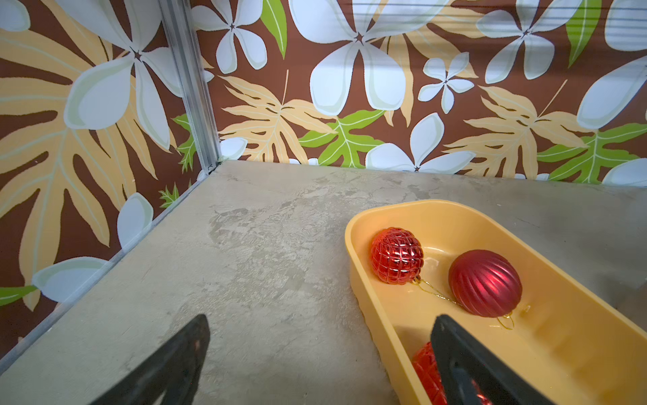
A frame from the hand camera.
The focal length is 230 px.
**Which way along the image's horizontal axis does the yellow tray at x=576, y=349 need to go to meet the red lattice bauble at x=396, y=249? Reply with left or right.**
Left

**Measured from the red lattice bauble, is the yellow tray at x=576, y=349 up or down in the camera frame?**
Down

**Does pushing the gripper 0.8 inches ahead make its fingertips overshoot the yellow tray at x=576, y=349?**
No

